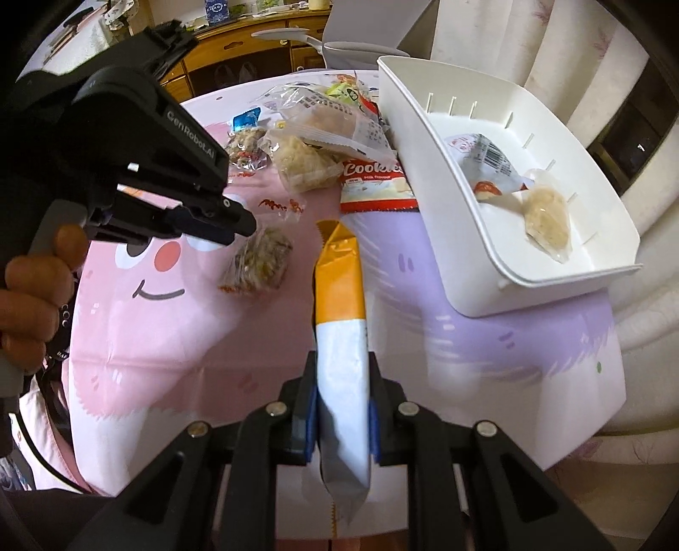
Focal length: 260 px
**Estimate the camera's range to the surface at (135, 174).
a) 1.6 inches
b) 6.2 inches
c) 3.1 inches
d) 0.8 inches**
c) 3.1 inches

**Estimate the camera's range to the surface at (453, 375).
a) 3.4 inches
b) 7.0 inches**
b) 7.0 inches

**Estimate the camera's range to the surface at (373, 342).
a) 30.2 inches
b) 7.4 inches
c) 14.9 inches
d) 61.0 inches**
b) 7.4 inches

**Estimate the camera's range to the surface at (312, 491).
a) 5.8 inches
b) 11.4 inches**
a) 5.8 inches

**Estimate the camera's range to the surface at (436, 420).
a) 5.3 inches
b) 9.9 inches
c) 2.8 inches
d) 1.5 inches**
c) 2.8 inches

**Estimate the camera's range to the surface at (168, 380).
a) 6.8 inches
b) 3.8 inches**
a) 6.8 inches

